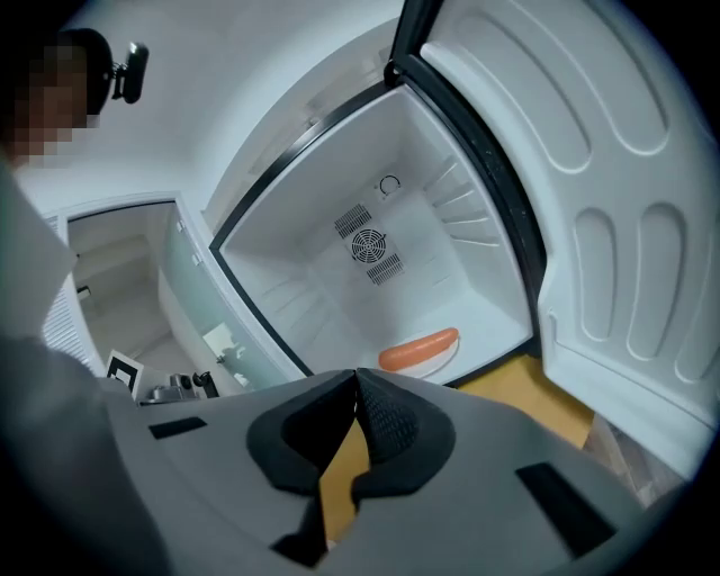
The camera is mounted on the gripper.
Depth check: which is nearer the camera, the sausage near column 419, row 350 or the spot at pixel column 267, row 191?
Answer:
spot at pixel column 267, row 191
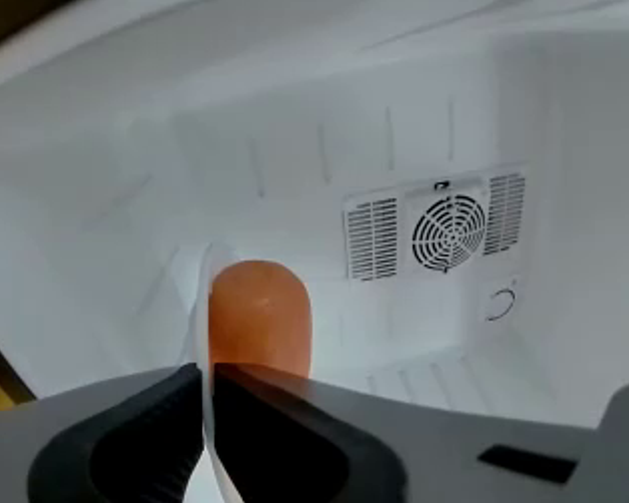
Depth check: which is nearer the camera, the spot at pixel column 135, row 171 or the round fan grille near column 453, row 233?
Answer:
spot at pixel column 135, row 171
